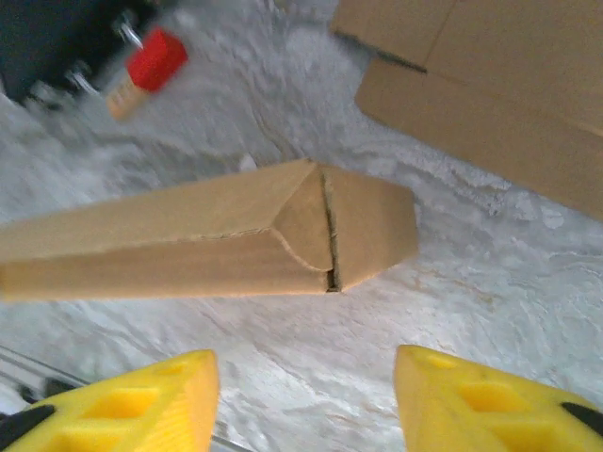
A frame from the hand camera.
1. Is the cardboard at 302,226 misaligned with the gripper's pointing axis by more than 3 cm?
no
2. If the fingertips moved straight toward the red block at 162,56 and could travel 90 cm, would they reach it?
yes
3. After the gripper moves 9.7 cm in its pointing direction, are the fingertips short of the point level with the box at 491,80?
yes
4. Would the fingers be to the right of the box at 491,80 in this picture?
no
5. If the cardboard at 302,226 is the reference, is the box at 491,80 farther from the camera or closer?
farther
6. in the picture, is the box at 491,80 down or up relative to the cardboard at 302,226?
up
